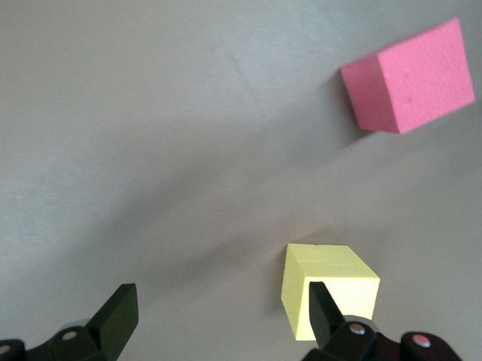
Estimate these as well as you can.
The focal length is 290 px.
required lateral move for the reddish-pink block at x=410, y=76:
right
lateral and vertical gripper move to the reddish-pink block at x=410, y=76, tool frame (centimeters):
right 12.7 and up 12.7
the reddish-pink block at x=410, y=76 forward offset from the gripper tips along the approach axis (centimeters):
4.9
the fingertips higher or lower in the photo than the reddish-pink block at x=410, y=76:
lower
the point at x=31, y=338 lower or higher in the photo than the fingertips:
lower
